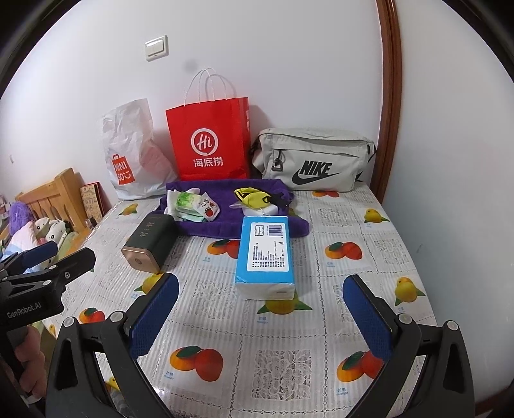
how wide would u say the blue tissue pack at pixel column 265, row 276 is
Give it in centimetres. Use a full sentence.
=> The width across the blue tissue pack at pixel column 265, row 276 works out to 8.6 centimetres.
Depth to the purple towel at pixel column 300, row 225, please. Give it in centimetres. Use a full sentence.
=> The purple towel at pixel column 300, row 225 is at a depth of 42.6 centimetres.
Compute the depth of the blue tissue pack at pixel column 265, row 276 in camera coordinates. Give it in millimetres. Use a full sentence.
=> From the viewpoint of this photo, the blue tissue pack at pixel column 265, row 276 is 284 millimetres away.
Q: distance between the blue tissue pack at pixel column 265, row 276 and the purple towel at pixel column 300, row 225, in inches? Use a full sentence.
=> The segment joining the blue tissue pack at pixel column 265, row 276 and the purple towel at pixel column 300, row 225 has a length of 7.0 inches.
